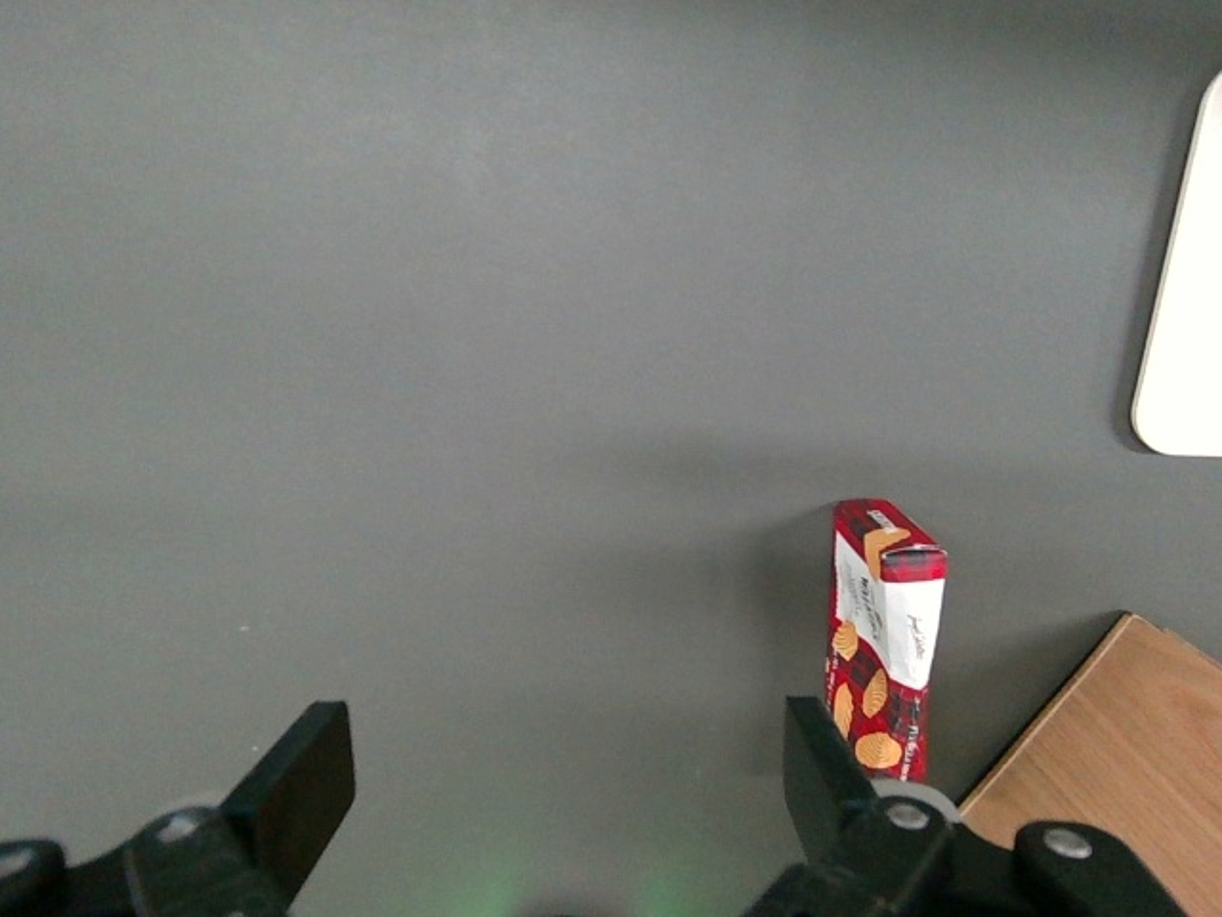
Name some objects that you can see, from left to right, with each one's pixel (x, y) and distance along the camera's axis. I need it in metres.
- red snack box: [888, 574], 0.463 m
- brown wooden board: [1131, 746], 0.515 m

